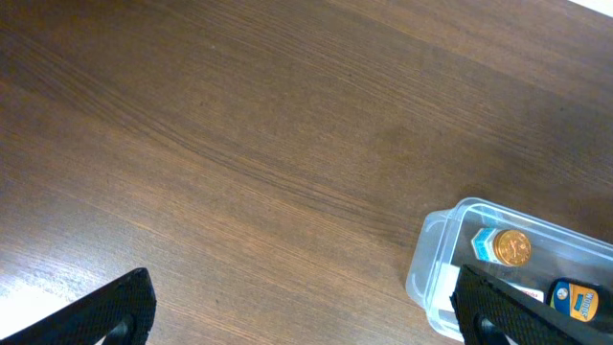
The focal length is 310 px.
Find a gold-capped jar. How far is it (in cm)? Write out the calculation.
Pixel: (507, 246)
Edges: (492, 248), (531, 248)
Size in pixels = 531 − 492 = 39 px
True size ≈ 4.2 cm
Depth = focal length × true size / size in pixels = 310 × 4.2 / 39 = 33.4 cm
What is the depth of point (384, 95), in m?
0.419
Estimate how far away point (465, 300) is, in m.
0.090
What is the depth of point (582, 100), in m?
0.430
